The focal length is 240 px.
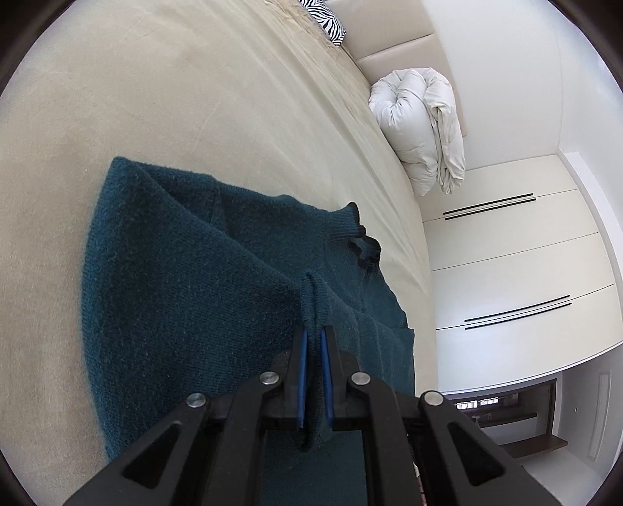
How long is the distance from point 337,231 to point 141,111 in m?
0.179

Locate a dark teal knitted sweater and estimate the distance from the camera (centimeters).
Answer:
(201,295), 9.9 centimeters

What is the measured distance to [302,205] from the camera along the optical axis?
173mm

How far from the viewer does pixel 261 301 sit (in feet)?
0.418

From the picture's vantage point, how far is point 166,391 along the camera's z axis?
0.074 m

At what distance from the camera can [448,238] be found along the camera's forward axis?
1928mm

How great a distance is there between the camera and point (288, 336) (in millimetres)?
140

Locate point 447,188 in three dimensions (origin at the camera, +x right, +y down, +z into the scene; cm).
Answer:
(80.9, -47.0, 120.0)

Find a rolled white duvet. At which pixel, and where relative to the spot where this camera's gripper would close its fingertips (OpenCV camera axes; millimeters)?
[421,129], offset (507, -679, 758)

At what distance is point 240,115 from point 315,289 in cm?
14.3

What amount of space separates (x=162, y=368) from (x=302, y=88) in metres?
0.365

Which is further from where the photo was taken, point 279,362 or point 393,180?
point 393,180

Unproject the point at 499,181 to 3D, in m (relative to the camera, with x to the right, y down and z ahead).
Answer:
(1.905, -0.873, 1.747)

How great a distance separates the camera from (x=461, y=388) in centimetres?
137.5

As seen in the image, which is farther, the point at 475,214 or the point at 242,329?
the point at 475,214

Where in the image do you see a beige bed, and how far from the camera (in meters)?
[175, 97], 0.099 meters

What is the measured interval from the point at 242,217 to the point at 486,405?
176.92 inches

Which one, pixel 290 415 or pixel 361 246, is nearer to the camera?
pixel 290 415

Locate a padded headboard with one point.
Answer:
(393, 47)

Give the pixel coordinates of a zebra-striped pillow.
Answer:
(328, 21)

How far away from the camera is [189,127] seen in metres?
0.109

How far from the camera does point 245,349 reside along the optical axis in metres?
0.114
